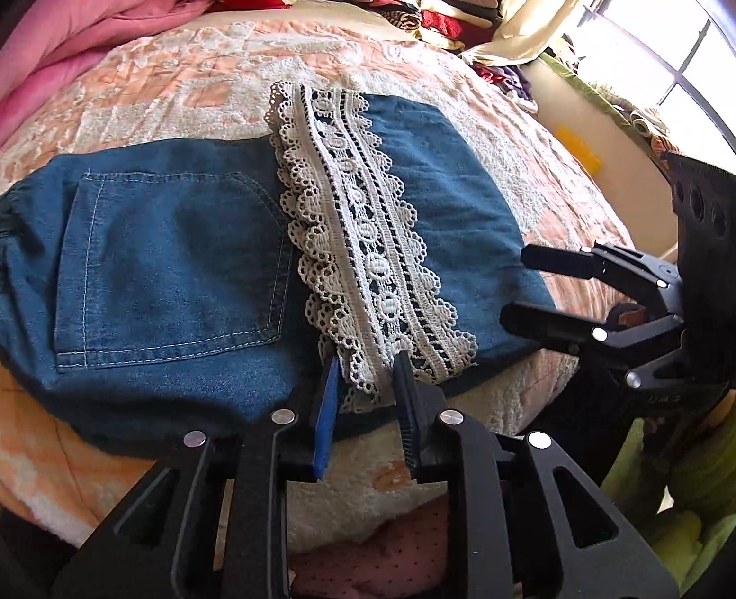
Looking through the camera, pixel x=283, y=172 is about 141 mm away.
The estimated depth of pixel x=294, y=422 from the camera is 75 mm.
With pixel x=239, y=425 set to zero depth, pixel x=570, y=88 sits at 956 mm.
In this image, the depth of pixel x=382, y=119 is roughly 185 mm.
